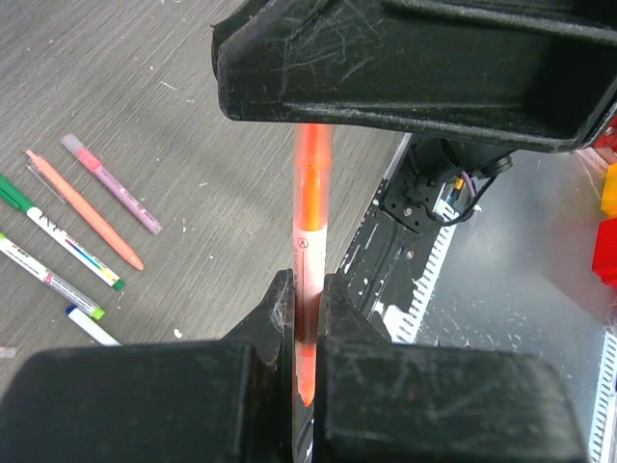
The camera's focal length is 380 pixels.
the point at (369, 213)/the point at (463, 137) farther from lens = the point at (369, 213)
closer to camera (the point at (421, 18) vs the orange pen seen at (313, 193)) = the point at (421, 18)
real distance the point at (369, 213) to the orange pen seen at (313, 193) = 14.8 inches
